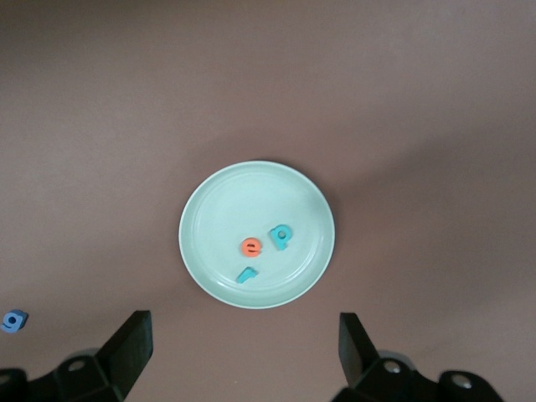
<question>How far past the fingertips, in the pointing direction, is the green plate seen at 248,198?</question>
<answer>0.264 m</answer>
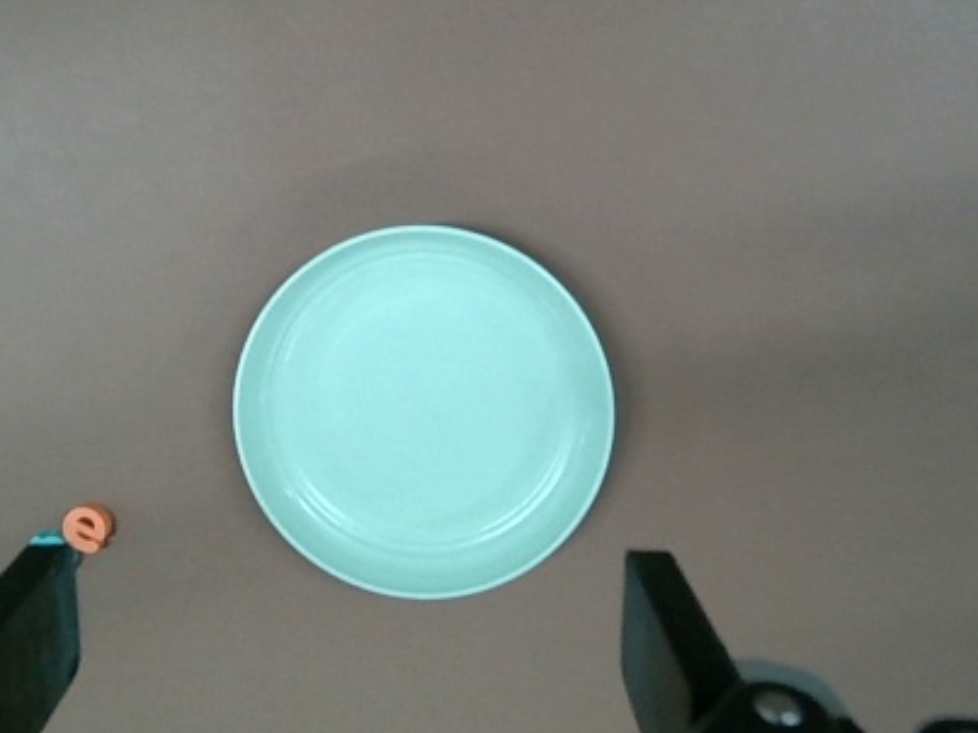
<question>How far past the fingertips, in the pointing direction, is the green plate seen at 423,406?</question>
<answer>0.339 m</answer>
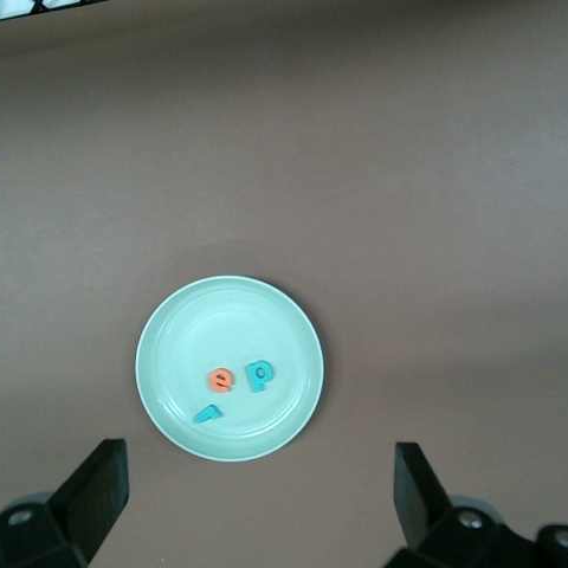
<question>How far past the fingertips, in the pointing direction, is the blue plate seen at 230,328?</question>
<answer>0.335 m</answer>
